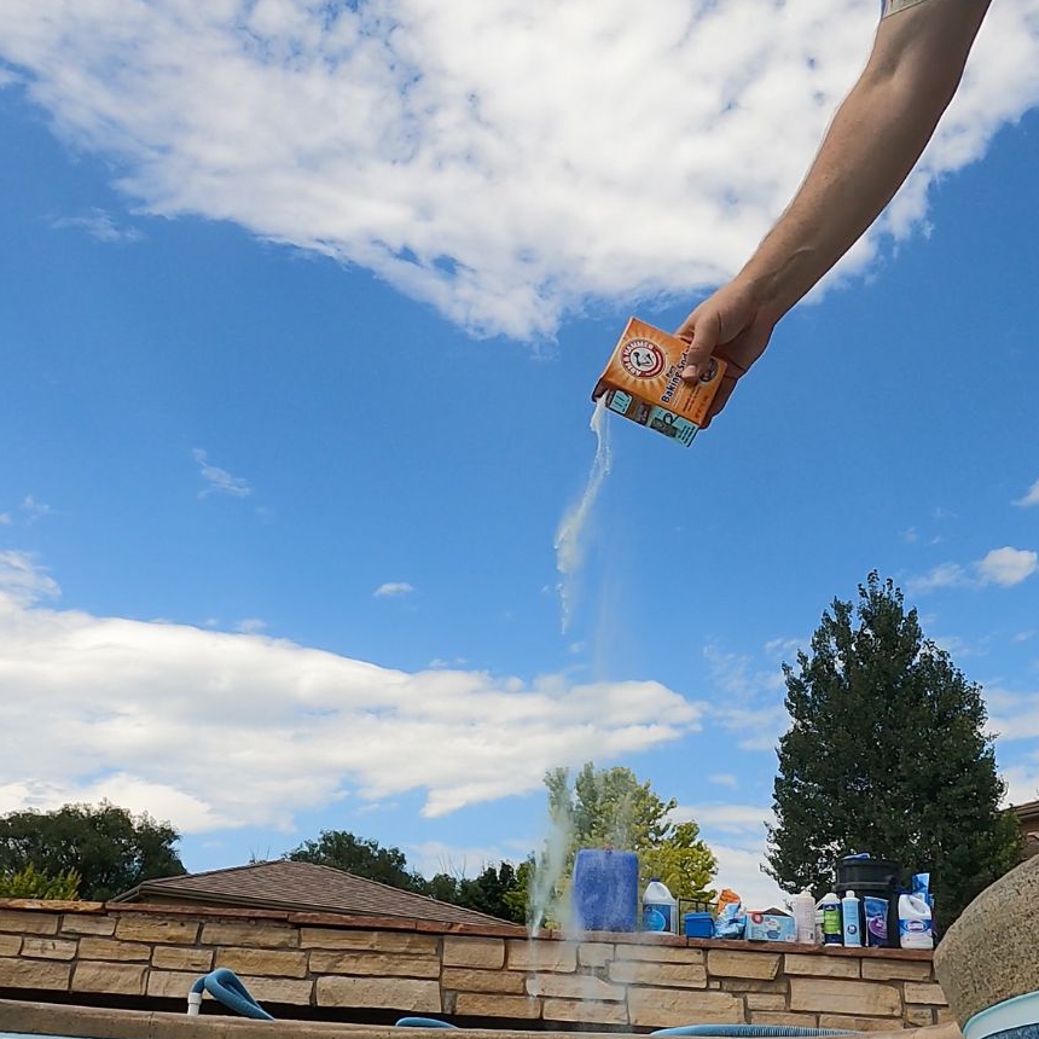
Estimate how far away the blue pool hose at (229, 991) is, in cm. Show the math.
Edges: (186, 1010), (273, 1016)
Actual size: about 35.7 cm
Size in the image = sqrt((273 - 186)^2 + (1016 - 1010)^2) = 87 px
Focal length: about 990 px
Depth = focal length * actual size / size in the image = 990 * 35.7 / 87 = 406.2 cm
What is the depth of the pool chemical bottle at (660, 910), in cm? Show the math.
Edges: (656, 879), (656, 933)
Actual size: about 32.3 cm
Size in the image = 933 - 879 = 54 px
Depth = focal length * actual size / size in the image = 990 * 32.3 / 54 = 592.2 cm
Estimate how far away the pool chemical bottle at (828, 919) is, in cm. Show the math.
Edges: (828, 892), (832, 946)
Actual size: about 33.6 cm
Size in the image = sqrt((832 - 828)^2 + (946 - 892)^2) = 54 px
Depth = focal length * actual size / size in the image = 990 * 33.6 / 54 = 616.0 cm
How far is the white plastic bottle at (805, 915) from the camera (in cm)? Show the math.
Edges: (802, 893), (808, 945)
Actual size: about 34.1 cm
Size in the image = sqrt((808 - 802)^2 + (945 - 893)^2) = 52 px
Depth = focal length * actual size / size in the image = 990 * 34.1 / 52 = 649.2 cm
